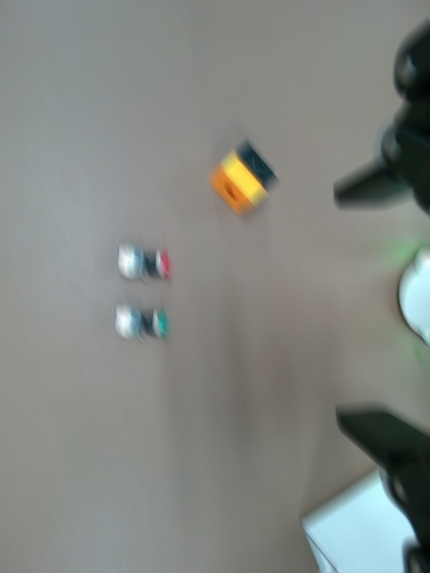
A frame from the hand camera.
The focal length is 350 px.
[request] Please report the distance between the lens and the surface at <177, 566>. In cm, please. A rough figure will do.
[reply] 57cm.
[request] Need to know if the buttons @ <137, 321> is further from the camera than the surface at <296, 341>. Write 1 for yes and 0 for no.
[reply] 0
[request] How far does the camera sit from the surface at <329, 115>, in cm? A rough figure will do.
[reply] 68cm.
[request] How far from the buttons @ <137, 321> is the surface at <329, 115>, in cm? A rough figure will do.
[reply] 54cm.
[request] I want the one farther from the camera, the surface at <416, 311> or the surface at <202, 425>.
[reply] The surface at <416, 311>.
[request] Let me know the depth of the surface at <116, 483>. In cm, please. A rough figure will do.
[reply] 55cm.
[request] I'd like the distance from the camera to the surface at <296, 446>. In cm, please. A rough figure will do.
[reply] 64cm.
